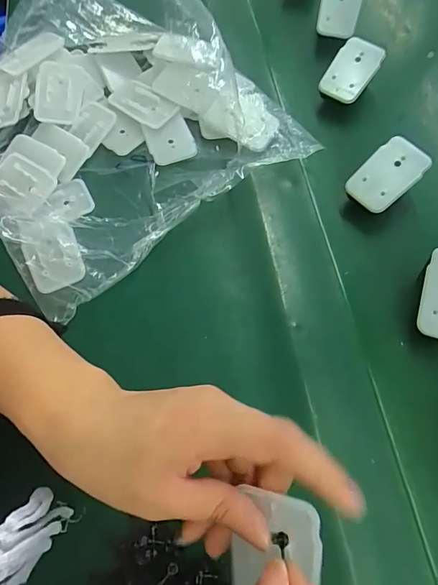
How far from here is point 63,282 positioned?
1.106 ft

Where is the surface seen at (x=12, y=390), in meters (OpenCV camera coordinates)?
(-0.109, 0.052, 0.213)

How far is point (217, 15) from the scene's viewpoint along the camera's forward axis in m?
0.485

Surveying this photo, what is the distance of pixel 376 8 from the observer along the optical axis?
45.3 cm

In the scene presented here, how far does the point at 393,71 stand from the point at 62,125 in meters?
0.337

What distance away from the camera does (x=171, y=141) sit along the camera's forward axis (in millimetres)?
388

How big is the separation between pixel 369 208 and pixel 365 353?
12.2cm

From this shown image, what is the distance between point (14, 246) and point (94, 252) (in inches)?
2.87

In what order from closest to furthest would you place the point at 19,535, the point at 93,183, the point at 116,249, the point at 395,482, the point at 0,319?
the point at 19,535 → the point at 0,319 → the point at 395,482 → the point at 116,249 → the point at 93,183

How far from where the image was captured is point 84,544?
268 millimetres

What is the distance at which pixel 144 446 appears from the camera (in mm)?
179

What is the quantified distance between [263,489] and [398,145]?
0.292 meters

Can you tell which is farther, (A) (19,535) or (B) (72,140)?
(B) (72,140)

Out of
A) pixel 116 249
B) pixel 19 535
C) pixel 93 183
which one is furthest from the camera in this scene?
pixel 93 183

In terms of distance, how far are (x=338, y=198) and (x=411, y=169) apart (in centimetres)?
6.7

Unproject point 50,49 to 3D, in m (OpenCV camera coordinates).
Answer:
(-0.172, -0.249, 0.413)

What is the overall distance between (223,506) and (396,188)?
28.0 cm

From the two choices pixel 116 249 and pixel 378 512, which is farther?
pixel 116 249

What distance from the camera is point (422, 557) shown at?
0.850 feet

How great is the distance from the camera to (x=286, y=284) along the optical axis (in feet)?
1.103

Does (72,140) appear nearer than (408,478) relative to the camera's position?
No

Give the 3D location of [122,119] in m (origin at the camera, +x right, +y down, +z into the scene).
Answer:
(-0.095, -0.170, 0.398)

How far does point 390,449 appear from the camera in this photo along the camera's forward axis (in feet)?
0.940
